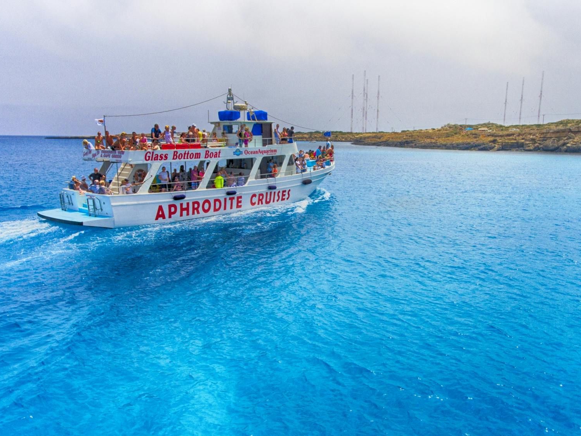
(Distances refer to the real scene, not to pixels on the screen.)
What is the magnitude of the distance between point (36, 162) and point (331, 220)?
66.7m

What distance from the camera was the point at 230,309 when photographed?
12700 millimetres

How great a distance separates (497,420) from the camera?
7.99 meters

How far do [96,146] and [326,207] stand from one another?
15665mm

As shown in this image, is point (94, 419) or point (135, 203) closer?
point (94, 419)

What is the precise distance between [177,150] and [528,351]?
18693 millimetres

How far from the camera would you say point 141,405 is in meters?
8.28

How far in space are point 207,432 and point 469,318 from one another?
8.32m

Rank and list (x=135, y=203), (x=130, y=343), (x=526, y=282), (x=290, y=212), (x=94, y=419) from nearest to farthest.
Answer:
(x=94, y=419), (x=130, y=343), (x=526, y=282), (x=135, y=203), (x=290, y=212)

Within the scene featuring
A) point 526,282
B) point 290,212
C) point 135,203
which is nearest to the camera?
point 526,282

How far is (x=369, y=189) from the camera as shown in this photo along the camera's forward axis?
4039cm

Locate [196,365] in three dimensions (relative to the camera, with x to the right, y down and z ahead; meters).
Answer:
(-2.23, 3.51, 9.68)

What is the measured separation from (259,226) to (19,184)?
28002mm

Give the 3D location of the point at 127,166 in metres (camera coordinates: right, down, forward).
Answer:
(-9.09, -2.89, 22.78)

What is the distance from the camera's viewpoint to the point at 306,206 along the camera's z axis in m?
29.8

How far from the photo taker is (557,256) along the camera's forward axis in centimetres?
1808

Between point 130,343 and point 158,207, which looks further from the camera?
point 158,207

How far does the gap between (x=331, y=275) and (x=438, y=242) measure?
742 centimetres

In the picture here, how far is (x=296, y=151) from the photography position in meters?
28.7

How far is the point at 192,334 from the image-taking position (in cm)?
1107

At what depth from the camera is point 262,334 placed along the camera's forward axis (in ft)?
36.7

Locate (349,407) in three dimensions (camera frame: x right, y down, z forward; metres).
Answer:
(1.24, 3.92, 8.37)
